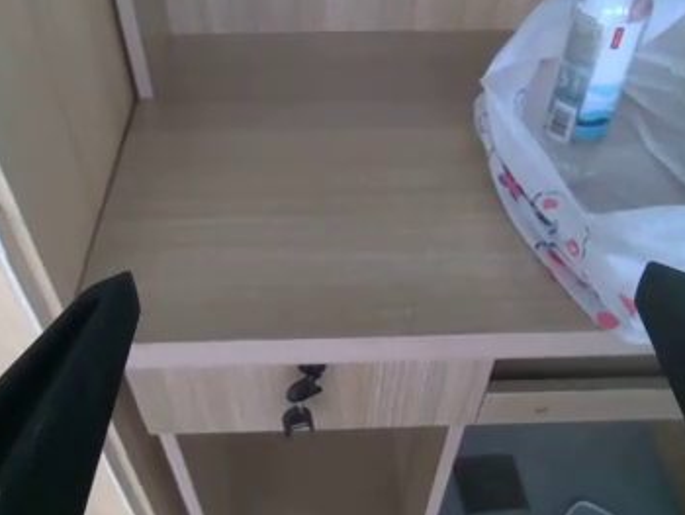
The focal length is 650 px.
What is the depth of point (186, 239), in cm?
52.5
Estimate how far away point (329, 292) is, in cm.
48.9
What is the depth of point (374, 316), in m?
0.47
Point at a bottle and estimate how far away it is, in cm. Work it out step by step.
Position in the image: (613, 0)
Opposite edges: (569, 35), (632, 56)
Span in the image = sqrt((632 - 569)^2 + (56 - 35)^2) = 66 px
Actual span ≈ 5.0 cm
Distance from the camera = focal length * actual span / span in the image = 650 * 5.0 / 66 = 49.2 cm
